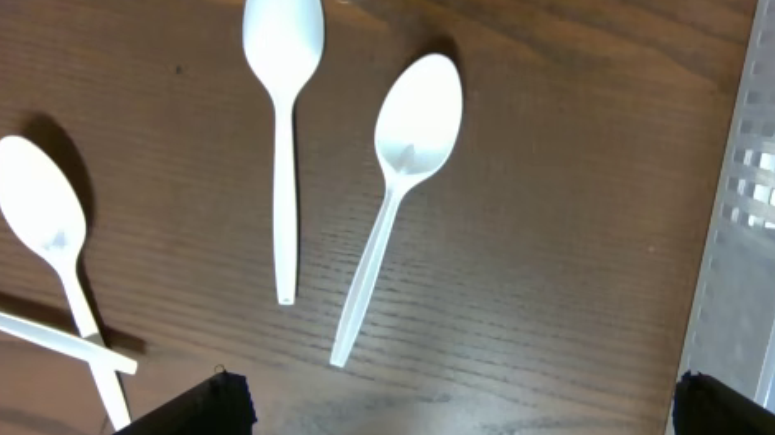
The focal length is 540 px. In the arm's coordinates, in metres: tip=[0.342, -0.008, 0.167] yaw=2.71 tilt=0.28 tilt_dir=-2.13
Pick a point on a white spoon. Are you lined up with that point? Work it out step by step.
White spoon: at (42, 210)
Going straight down, the gripper lands at: (443, 216)
Error right in the image ≈ -0.194 m
Error up in the image ≈ 0.004 m
Image right, in the arm's axes = (cos(yaw), sin(yaw)) = (cos(2.71), sin(2.71)) = (-0.908, 0.418)
Image up, in the arm's axes = (-sin(yaw), cos(yaw)) = (-0.418, -0.908)
Move = error right · image right + error up · image up = -0.194 · (-0.908, 0.418) + 0.004 · (-0.418, -0.908) = (0.174, -0.085) m
Target = tip + move = (0.342, -0.008) + (0.174, -0.085) = (0.516, -0.093) m
Distance to move = √(0.174² + (-0.085)²) = 0.194 m
Lined up (within 0.02 m)? 0.194 ≥ 0.02, so no
